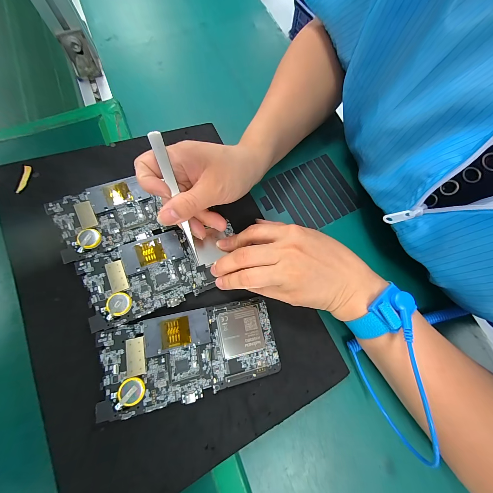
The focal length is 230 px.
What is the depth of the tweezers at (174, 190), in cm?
21.1
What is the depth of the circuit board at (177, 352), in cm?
20.8
